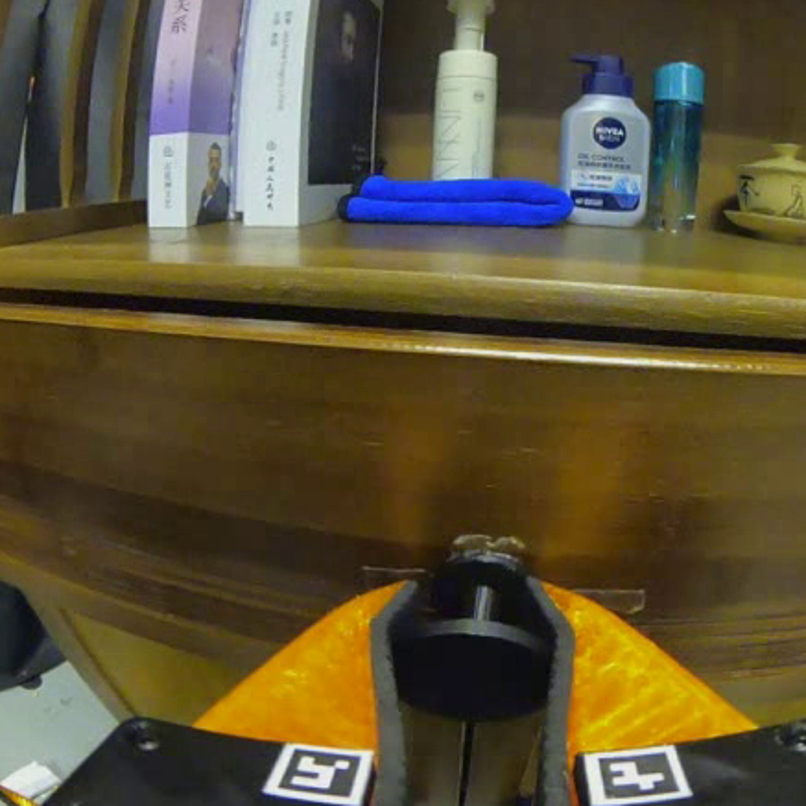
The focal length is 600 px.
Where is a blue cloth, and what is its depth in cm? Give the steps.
Pixel: (500, 201)
Edges: (347, 198), (570, 204)
Span in the image = √((570 - 347)² + (204 - 198)²) = 223 px
True span ≈ 13.5 cm
Distance from the camera = focal length · true span / span in the image = 600 · 13.5 / 223 = 36.3 cm
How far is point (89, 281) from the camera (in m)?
0.187
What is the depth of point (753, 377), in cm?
13.0
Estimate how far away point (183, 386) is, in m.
0.145
